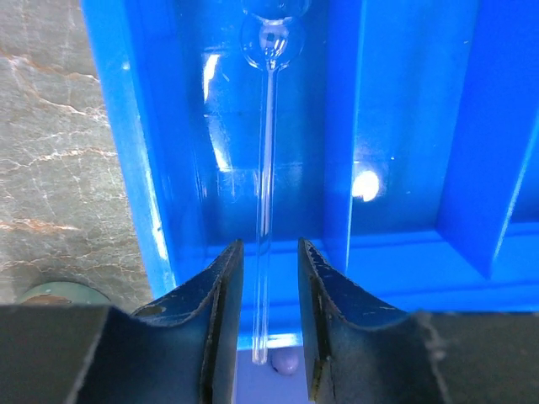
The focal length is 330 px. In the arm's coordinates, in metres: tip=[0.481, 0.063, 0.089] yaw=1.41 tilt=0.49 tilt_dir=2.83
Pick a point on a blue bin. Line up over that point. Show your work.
Blue bin: pixel (407, 160)
Where the gripper would land: (263, 192)
Offset right in the picture ≈ 0.091 m
Offset up in the picture ≈ 0.019 m
Picture right, in the arm's axes = (cos(yaw), sin(yaw)) = (cos(1.41), sin(1.41)) = (0.160, 0.987)
Picture up, in the arm's axes = (-sin(yaw), cos(yaw)) = (-0.987, 0.160)
Move = offset right · picture right + offset up · picture up = 0.091 · (0.160, 0.987) + 0.019 · (-0.987, 0.160) = (-0.004, 0.093) m
Goal = tip + move = (0.481, 0.063) + (-0.004, 0.093) = (0.477, 0.156) m
Length of the move = √((-0.004)² + 0.093²) = 0.093 m
Lined up before the move (within 0.02 m)? 0.093 ≥ 0.02, so no
